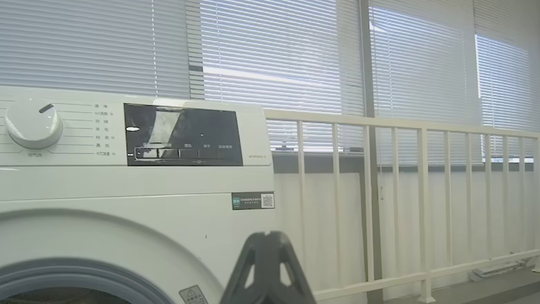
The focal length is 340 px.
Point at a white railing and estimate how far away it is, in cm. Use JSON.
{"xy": [523, 246], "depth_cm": 191.9}
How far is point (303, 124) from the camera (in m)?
1.419
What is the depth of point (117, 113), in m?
0.410
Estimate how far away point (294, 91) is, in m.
1.474
